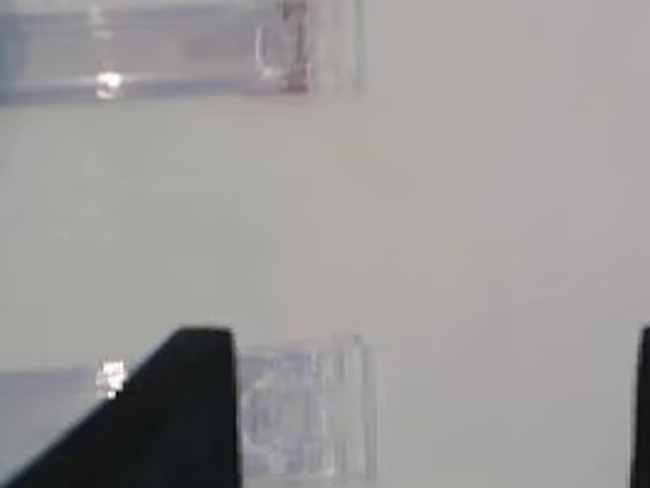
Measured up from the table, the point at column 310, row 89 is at zero centimetres.
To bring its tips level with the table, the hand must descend nineteen centimetres.
